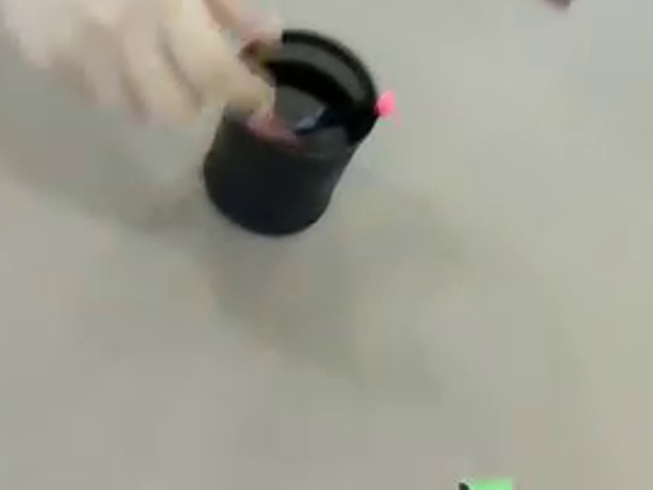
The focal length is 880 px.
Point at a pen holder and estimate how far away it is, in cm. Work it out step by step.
Pixel: (268, 171)
Edges: (238, 225), (340, 46)
Size in the image = √((340 − 238)² + (225 − 46)²) = 206 px
Actual size ≈ 12.2 cm
Distance from the camera = focal length × actual size ÷ size in the image = 880 × 12.2 ÷ 206 = 52.1 cm
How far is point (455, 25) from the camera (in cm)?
62.7
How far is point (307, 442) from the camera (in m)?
0.494
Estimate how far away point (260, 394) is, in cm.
50.1
